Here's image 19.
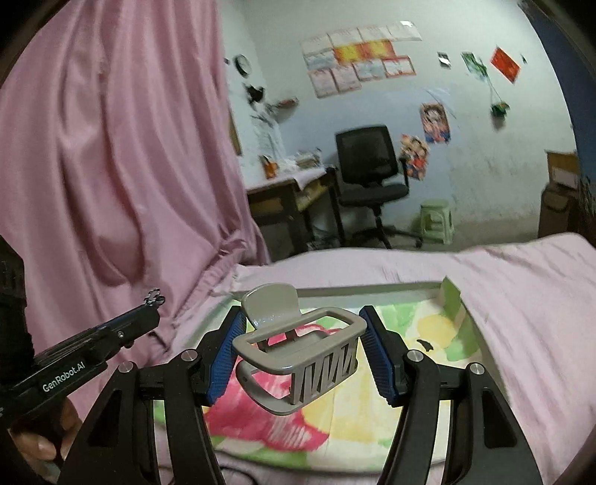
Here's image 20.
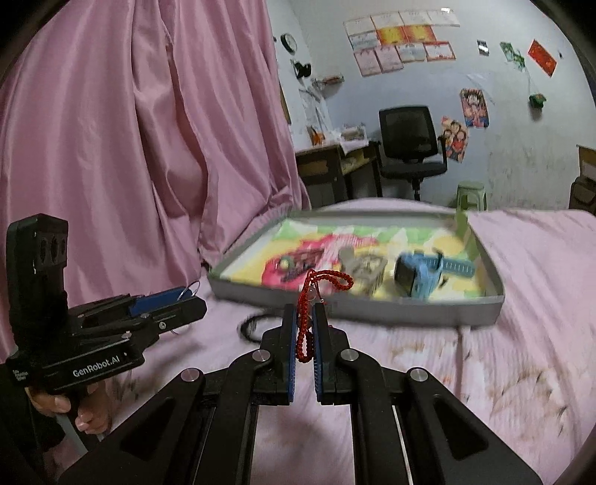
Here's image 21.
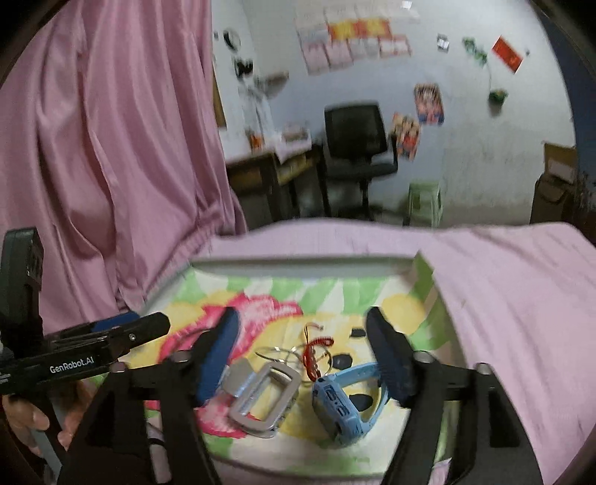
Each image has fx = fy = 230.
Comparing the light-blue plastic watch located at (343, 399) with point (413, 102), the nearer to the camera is the light-blue plastic watch located at (343, 399).
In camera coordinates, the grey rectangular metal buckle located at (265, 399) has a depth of 16.6cm.
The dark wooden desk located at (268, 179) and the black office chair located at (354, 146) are 99.8cm apart.
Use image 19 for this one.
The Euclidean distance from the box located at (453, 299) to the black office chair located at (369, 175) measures 160.5cm.
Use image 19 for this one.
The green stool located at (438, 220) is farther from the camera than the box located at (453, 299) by 133.1cm.
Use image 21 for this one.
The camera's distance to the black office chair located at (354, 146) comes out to 158.8cm.
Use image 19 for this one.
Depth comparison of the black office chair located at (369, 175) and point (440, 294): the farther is the black office chair located at (369, 175).
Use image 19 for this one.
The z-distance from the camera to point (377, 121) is 166.2cm.
